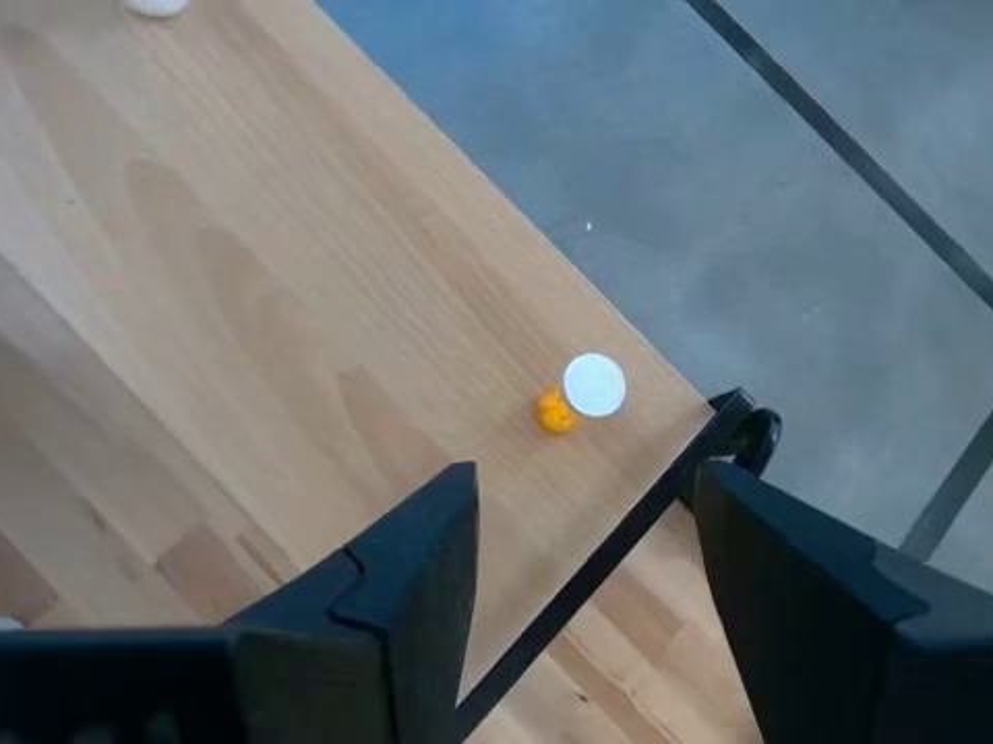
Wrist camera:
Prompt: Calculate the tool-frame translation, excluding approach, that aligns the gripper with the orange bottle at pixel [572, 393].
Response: Right 0.4 cm / down 4.6 cm.

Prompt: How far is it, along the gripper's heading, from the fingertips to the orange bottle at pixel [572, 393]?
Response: 15.4 cm.

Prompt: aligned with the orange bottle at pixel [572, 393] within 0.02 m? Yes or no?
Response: no

